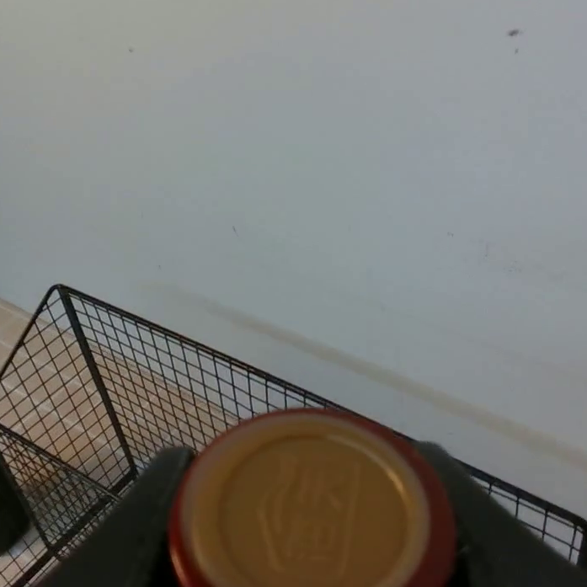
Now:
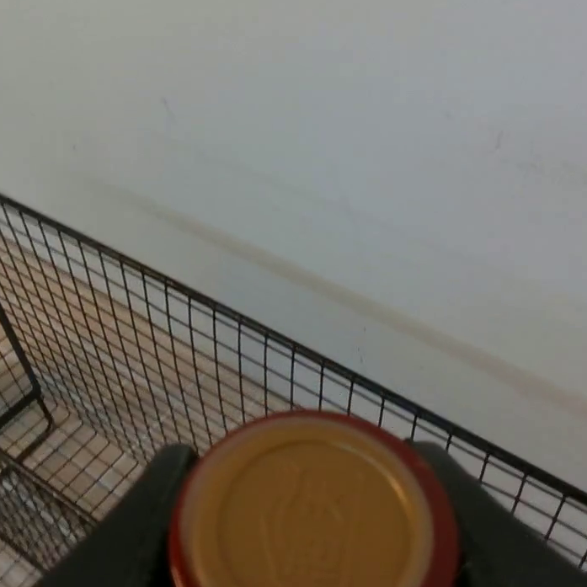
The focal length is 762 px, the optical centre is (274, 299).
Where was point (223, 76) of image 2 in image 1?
[281, 209]
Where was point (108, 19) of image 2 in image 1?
[189, 171]
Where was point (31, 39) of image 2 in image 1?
[127, 186]
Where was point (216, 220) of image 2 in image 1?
[278, 318]
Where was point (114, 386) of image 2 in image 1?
hidden
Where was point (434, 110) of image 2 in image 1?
[443, 228]
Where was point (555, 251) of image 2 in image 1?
[546, 328]
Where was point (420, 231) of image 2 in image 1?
[443, 318]
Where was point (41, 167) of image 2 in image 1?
[131, 283]
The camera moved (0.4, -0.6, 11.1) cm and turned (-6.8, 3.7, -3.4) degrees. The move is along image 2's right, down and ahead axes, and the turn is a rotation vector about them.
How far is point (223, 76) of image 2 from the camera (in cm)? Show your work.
Same point in image 1: (281, 209)
Lens distortion: small
With the camera's turn undone = (281, 209) rotated by (6.8, -3.7, 3.4) degrees = (240, 115)
Disparity in y = 115 - 76 = 39 px
Pixels from centre = 115 - 299 = -184 px
Depth = (focal length * move down - pixels from centre * move ahead) / disparity = (762 * (-0.6) - (-184) * 11.1) / 39 = (-457.2 - (-2042.4)) / 39 = 1585.2 / 39 = 40.6 cm
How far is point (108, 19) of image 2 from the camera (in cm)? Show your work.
Same point in image 1: (189, 171)
Lens distortion: small
With the camera's turn undone = (189, 171) rotated by (6.8, -3.7, 3.4) degrees = (146, 67)
Disparity in y = 67 - 19 = 48 px
Pixels from centre = 67 - 299 = -232 px
Depth = (focal length * move down - pixels from centre * move ahead) / disparity = (762 * (-0.6) - (-232) * 11.1) / 48 = (-457.2 - (-2575.2)) / 48 = 2118 / 48 = 44.1 cm
